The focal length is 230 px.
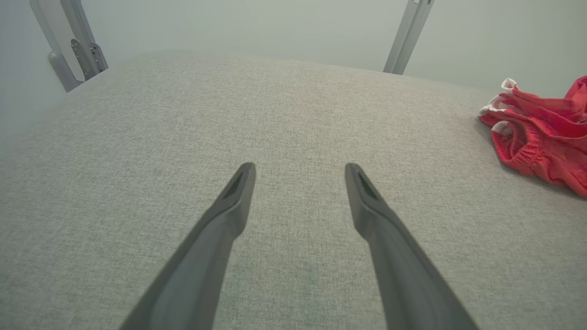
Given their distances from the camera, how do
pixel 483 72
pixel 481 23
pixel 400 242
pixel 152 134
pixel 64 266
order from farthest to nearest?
pixel 483 72, pixel 481 23, pixel 152 134, pixel 64 266, pixel 400 242

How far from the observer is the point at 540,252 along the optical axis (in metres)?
0.167

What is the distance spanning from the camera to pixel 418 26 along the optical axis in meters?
0.625

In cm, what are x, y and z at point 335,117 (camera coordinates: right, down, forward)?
(4.8, -4.9, 26.1)

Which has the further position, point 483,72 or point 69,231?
point 483,72

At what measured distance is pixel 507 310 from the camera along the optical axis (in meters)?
0.139

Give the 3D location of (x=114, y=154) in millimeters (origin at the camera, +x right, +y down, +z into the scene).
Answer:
(-154, -5, 189)

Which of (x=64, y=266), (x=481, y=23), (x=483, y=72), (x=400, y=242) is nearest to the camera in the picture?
(x=400, y=242)

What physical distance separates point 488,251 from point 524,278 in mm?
29

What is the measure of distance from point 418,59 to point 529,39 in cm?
32.4

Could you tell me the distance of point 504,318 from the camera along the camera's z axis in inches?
5.34

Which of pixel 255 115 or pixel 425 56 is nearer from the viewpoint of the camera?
pixel 255 115

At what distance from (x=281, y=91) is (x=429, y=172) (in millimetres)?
193

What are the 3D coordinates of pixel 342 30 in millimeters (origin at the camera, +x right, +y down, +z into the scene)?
(139, -372, 636)

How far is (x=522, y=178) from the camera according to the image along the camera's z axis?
0.222 metres

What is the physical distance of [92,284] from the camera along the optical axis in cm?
12.4

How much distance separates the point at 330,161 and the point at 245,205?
131 mm

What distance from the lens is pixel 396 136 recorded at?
0.248 m

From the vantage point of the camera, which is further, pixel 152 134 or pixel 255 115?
pixel 255 115

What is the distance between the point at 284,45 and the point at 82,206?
646 millimetres

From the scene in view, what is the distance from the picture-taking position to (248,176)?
0.326 ft

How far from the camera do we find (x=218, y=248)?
0.072 metres

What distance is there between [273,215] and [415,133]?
19.3cm
